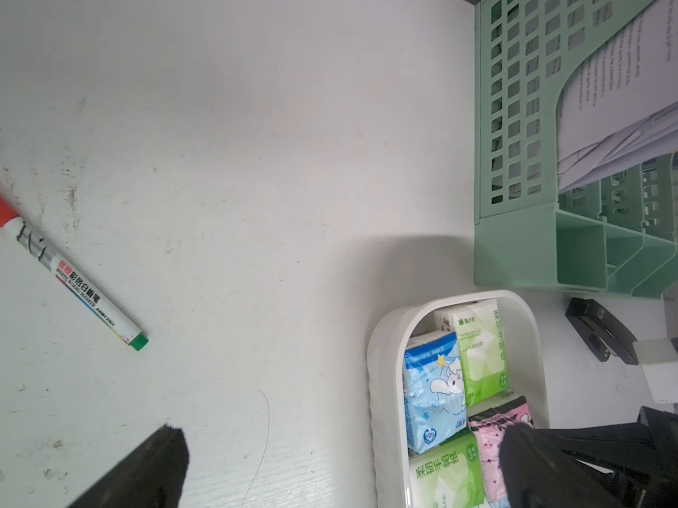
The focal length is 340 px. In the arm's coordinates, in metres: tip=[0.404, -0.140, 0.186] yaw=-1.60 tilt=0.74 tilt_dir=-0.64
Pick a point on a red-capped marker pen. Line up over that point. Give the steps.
Red-capped marker pen: at (39, 246)
Where the gripper would land: (235, 349)
Offset right in the picture ~ -0.117 m
Offset up in the picture ~ 0.065 m
Picture right, in the arm's axes = (cos(yaw), sin(yaw)) = (cos(-1.60), sin(-1.60)) = (-0.029, -1.000)
Picture up, in the arm's axes = (-sin(yaw), cos(yaw)) = (1.000, -0.029)
Move = offset right * picture right + offset up * picture up = -0.117 * (-0.029, -1.000) + 0.065 * (1.000, -0.029) = (0.068, 0.115) m
Goal = tip + move = (0.404, -0.140) + (0.068, 0.115) = (0.472, -0.025) m
Distance to move = sqrt(0.068**2 + 0.115**2) = 0.134 m
Lined up before moving (within 0.02 m)? 0.134 >= 0.02, so no
